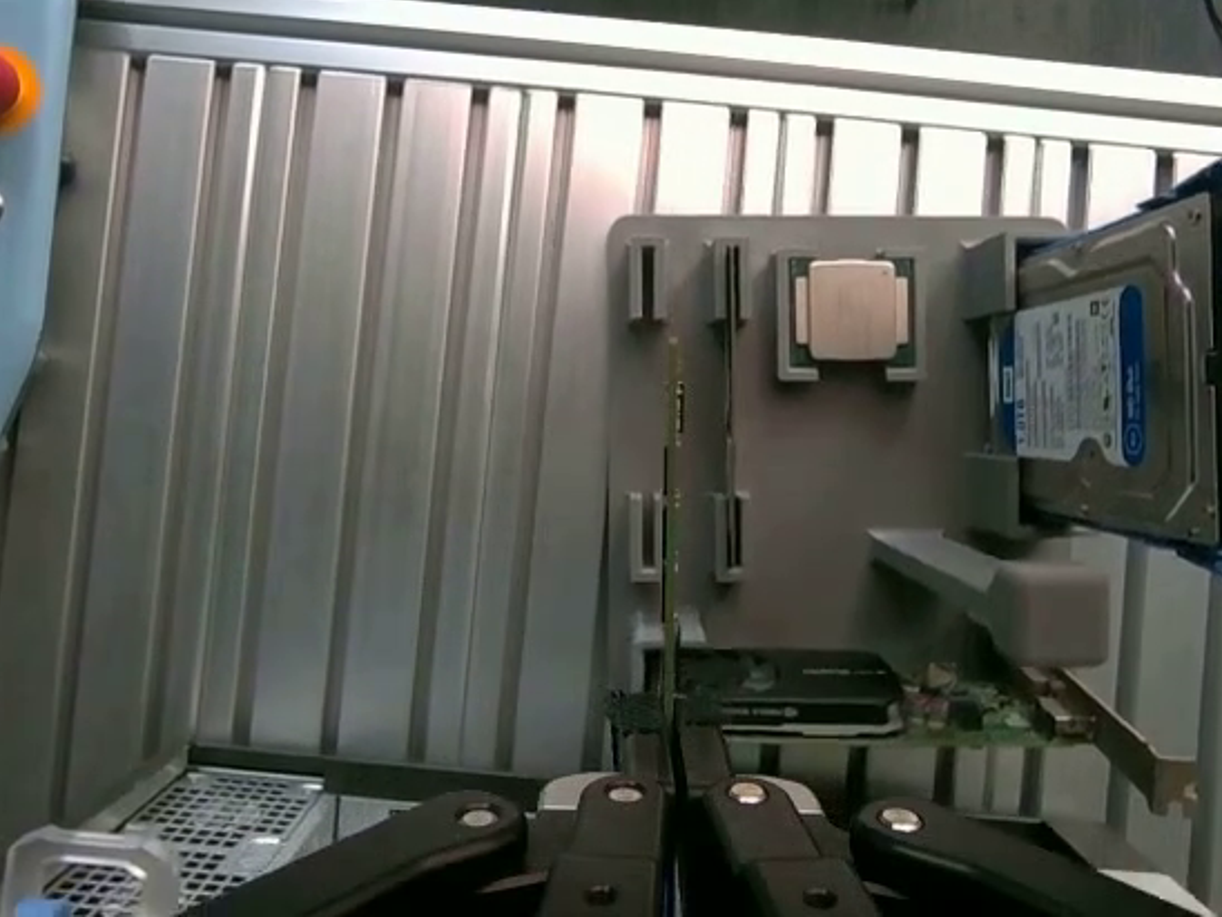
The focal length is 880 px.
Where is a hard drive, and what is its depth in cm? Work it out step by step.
Pixel: (1142, 349)
Endpoints: (1140, 537), (1149, 211)
Apparent size = √((1149 - 1140)² + (537 - 211)²) = 326 px
Real size ≈ 10.4 cm
Depth = focal length × real size / apparent size = 880 × 10.4 / 326 = 28.1 cm
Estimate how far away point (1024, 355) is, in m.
0.356
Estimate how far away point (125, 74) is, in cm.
40.0
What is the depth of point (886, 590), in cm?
39.2
